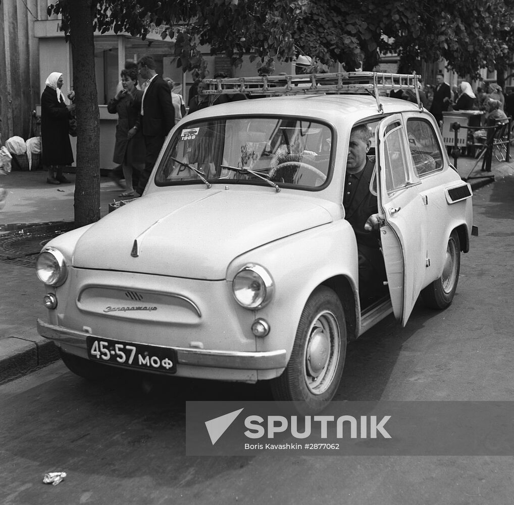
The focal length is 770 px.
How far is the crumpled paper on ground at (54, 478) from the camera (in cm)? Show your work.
Edges: (42, 479), (65, 478)
Real span: about 10.9 cm
Span in pixels = sqrt((65 - 42)^2 + (479 - 478)^2) = 23 px
Depth = focal length * real span / span in pixels = 770 * 10.9 / 23 = 364.9 cm
